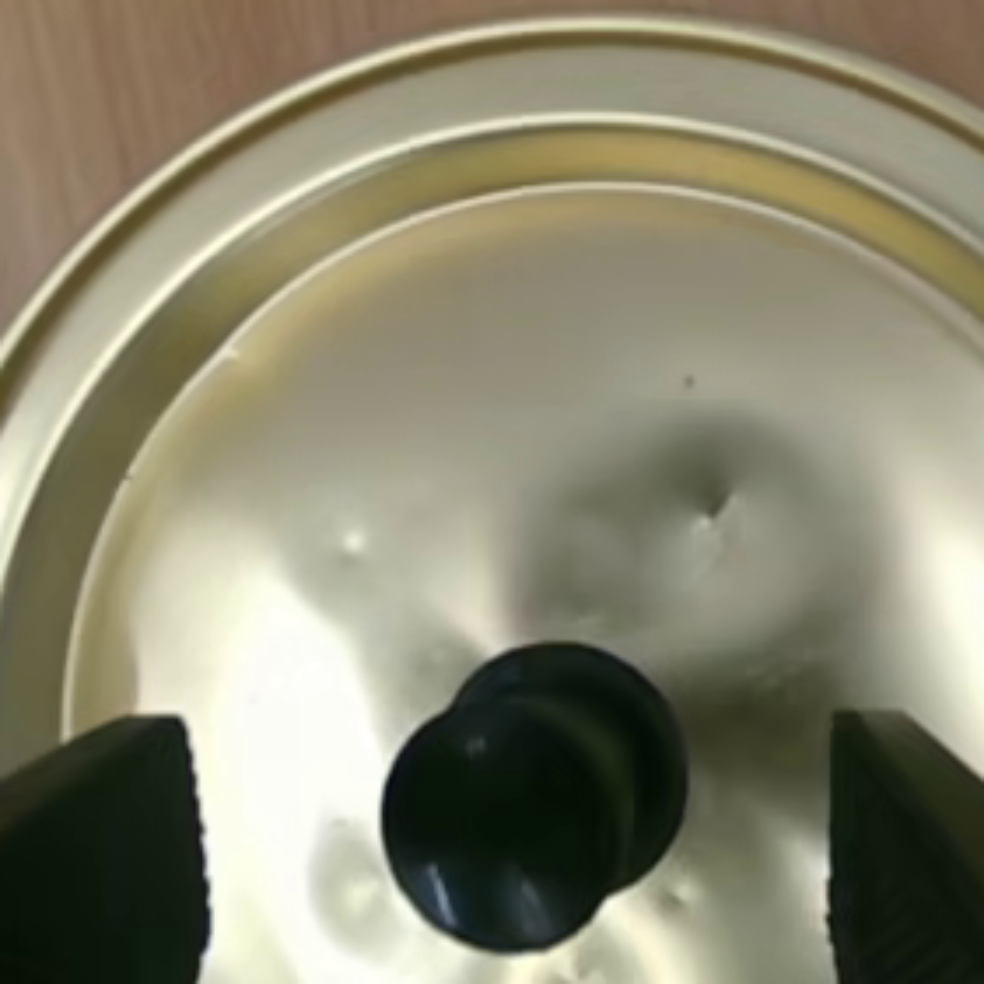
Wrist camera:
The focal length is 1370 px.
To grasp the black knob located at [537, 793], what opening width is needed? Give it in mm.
23 mm
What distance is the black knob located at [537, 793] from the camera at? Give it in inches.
4.9 in
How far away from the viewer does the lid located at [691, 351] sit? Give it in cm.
15.2 cm
